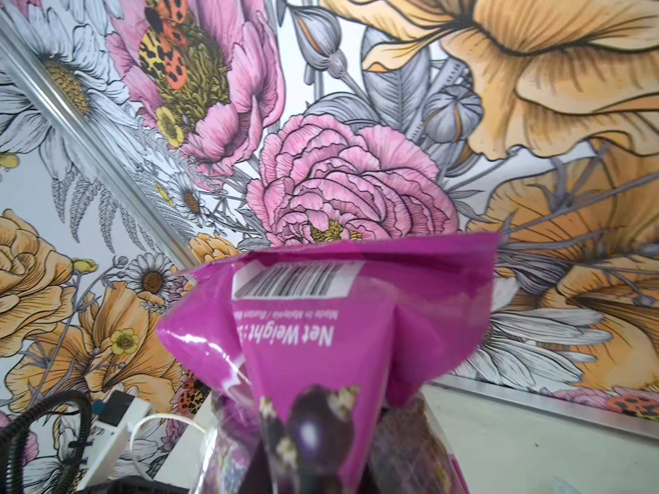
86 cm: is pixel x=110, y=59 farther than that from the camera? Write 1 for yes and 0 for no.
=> 0
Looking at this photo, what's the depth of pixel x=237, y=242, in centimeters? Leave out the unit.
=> 58.8
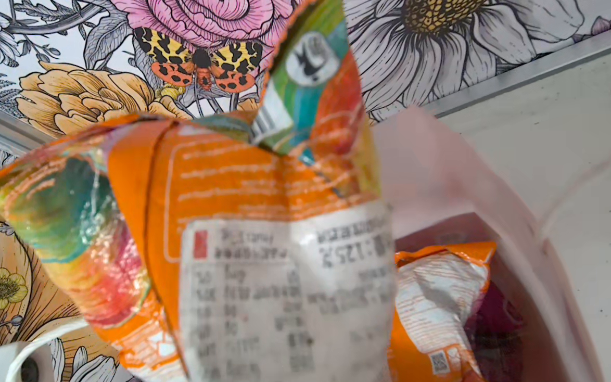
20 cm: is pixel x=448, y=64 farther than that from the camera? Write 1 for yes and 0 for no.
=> 1
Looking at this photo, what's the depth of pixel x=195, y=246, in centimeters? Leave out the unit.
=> 6.6
